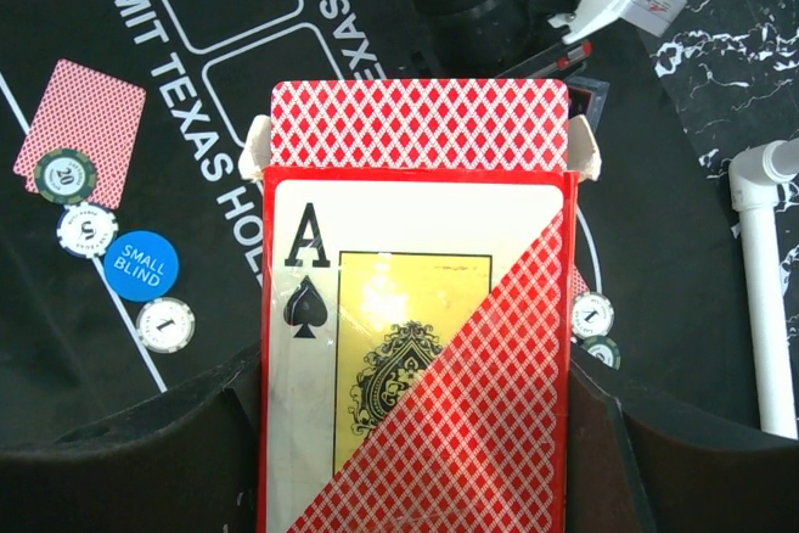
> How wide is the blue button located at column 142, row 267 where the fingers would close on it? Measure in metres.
Probably around 0.050 m.
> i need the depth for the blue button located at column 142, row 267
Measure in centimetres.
Maybe 37.4 cm.
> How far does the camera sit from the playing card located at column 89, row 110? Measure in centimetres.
That's 37.5 cm.
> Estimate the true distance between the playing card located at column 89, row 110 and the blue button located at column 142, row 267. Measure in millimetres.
I get 119 mm.
